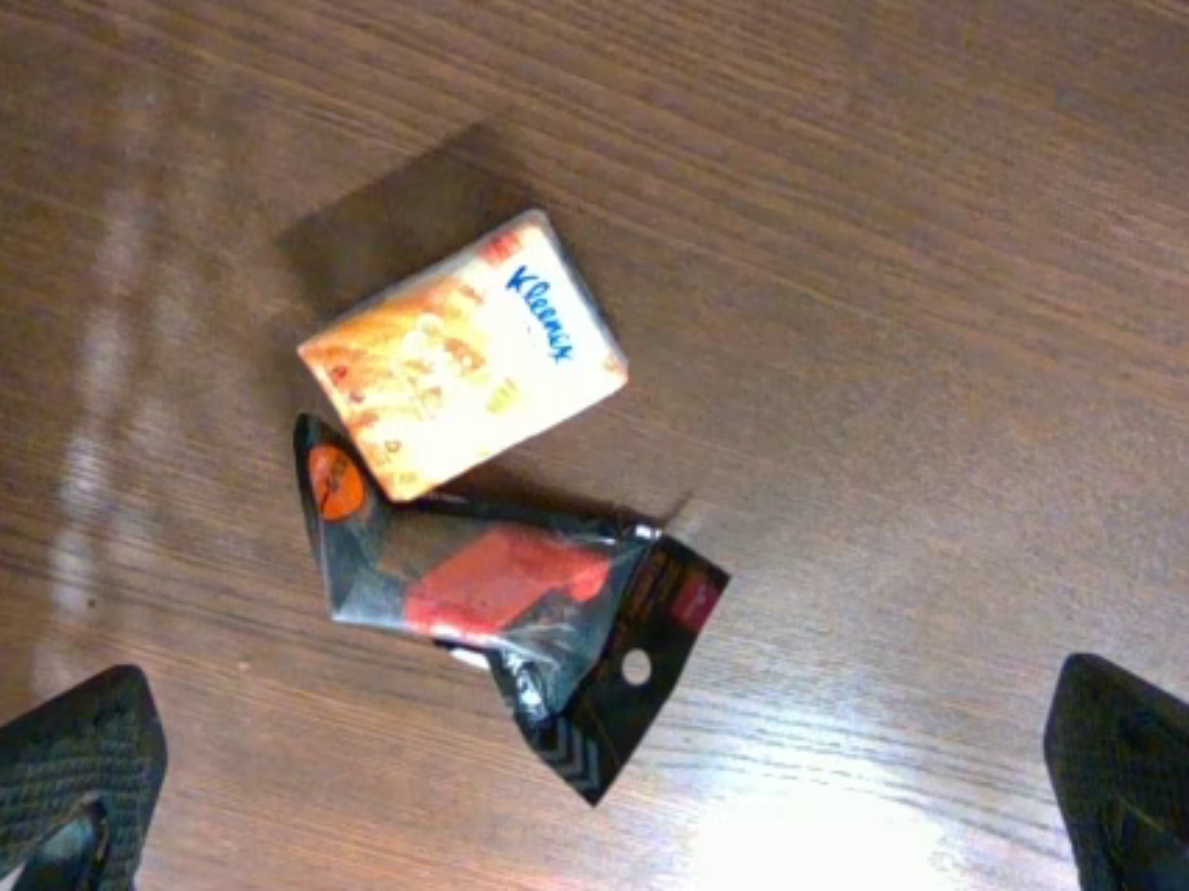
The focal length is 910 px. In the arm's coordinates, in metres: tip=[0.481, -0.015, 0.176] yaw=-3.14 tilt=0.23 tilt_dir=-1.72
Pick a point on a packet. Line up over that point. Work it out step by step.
Packet: pixel (573, 596)
Where the gripper would land: (586, 382)
Offset right in the image: about -0.004 m
Offset up in the image: about -0.067 m
Image right, in the arm's axes = (cos(yaw), sin(yaw)) = (cos(-3.14), sin(-3.14)) = (-1.000, -0.002)
Image up, in the arm's axes = (-sin(yaw), cos(yaw)) = (0.002, -1.000)
Move = offset right * image right + offset up * image up = -0.004 * (-1.000, -0.002) + (-0.067) * (0.002, -1.000) = (0.004, 0.067) m
Goal = tip + move = (0.481, -0.015) + (0.004, 0.067) = (0.485, 0.052) m
Distance to move = sqrt(0.004^2 + 0.067^2) = 0.067 m
Lined up before the move (within 0.02 m)? 0.067 >= 0.02, so no
